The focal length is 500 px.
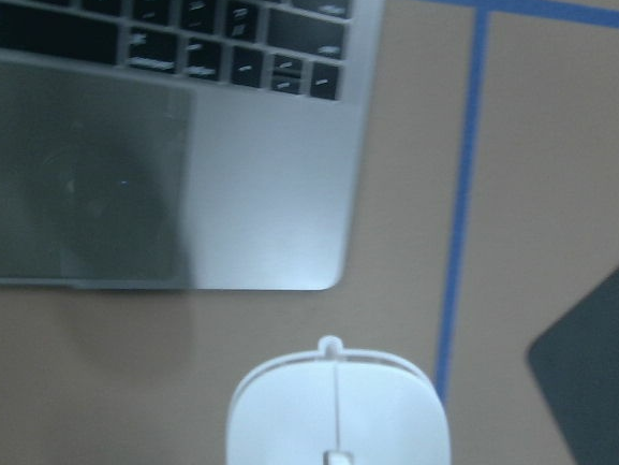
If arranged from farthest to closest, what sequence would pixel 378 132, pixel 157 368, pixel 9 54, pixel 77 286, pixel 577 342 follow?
pixel 577 342, pixel 378 132, pixel 157 368, pixel 77 286, pixel 9 54

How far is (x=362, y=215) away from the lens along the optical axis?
0.266 metres

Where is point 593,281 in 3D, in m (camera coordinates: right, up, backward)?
(0.191, -0.033, -0.338)

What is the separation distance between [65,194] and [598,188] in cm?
31.2

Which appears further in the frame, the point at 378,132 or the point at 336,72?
the point at 378,132

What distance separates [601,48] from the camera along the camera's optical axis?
0.306 meters

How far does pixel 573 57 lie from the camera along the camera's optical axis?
299 mm

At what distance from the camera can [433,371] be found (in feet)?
0.989

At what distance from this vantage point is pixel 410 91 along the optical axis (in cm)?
26.4

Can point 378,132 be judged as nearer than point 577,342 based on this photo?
Yes

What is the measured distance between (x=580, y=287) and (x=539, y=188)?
8.0 cm

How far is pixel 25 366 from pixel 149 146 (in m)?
0.111

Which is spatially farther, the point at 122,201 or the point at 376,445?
the point at 122,201

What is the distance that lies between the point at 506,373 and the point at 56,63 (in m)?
0.306

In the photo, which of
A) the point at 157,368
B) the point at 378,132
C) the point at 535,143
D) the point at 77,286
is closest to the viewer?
the point at 77,286

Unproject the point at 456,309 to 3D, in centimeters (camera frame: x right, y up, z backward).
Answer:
(8.8, -4.6, -30.0)

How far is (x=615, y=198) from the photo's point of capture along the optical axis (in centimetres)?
33.2

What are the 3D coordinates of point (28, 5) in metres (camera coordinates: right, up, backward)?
(-0.108, 0.087, -0.188)

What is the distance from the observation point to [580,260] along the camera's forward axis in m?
0.330

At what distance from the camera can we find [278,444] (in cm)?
12.3

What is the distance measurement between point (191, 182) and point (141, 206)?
0.080ft

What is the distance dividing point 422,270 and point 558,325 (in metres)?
0.118

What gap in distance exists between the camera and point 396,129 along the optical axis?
0.265 meters
